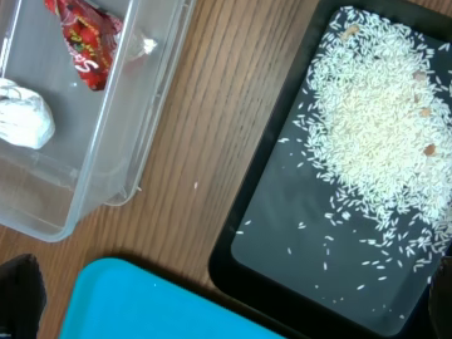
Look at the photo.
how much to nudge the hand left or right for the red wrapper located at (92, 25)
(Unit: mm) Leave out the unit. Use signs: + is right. -124
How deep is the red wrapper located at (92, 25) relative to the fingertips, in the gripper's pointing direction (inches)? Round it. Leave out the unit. 11
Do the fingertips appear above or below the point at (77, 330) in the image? above
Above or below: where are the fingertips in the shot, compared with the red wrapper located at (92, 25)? below
